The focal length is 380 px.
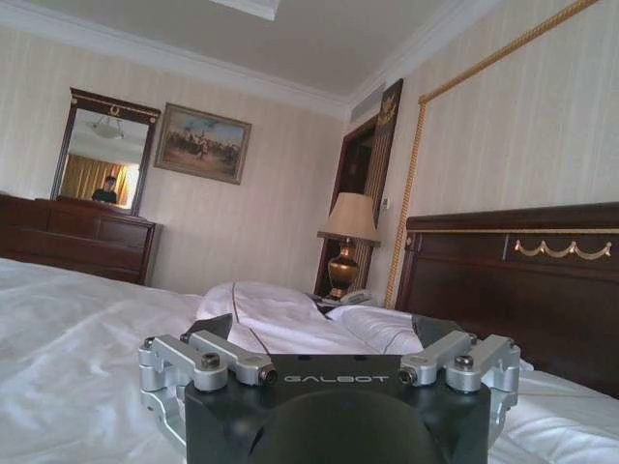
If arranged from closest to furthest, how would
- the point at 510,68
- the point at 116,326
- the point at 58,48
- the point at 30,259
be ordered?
the point at 116,326
the point at 510,68
the point at 30,259
the point at 58,48

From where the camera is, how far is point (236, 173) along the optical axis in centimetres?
355.8

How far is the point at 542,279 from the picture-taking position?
124.2 centimetres

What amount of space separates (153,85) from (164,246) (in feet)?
4.75

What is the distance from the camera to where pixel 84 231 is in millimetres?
2856

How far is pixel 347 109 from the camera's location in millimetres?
3809

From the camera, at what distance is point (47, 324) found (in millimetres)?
830

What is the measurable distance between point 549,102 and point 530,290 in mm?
706

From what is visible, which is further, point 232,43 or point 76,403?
point 232,43

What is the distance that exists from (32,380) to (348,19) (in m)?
2.68

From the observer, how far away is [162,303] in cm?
130.5

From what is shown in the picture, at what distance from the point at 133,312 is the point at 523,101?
5.362 feet

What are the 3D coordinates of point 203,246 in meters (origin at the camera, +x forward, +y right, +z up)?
(3.495, -0.936, -0.105)

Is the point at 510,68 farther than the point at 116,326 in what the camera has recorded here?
Yes

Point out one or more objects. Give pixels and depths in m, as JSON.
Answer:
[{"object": "headboard", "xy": [522, 279], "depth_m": 1.315}]

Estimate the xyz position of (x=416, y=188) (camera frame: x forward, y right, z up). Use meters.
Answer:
(2.223, 0.653, 0.274)

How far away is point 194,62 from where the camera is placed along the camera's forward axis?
3.46 meters

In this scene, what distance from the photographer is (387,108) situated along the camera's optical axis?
282.3cm
